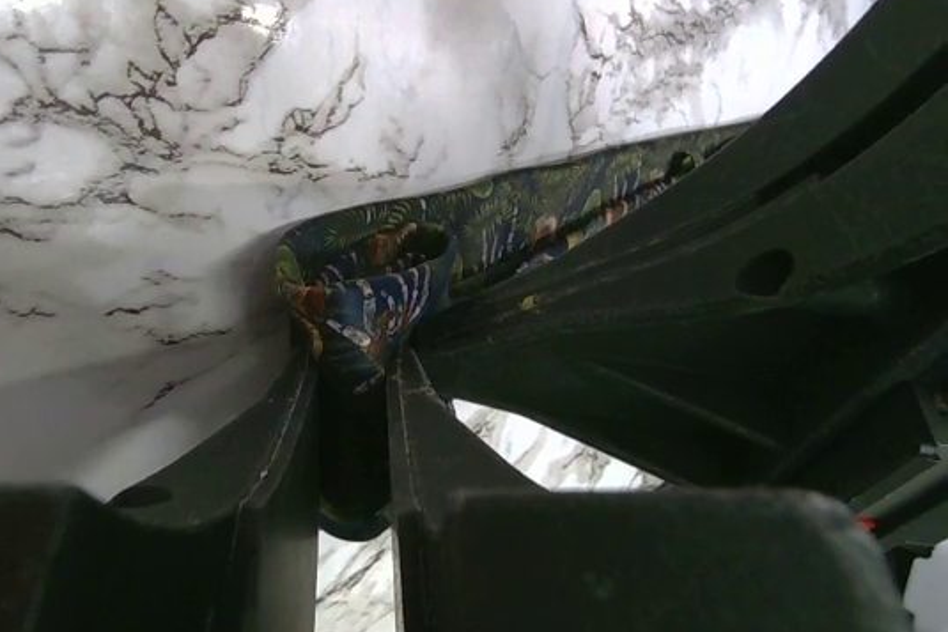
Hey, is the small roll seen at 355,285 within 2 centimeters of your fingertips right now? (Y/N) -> N.
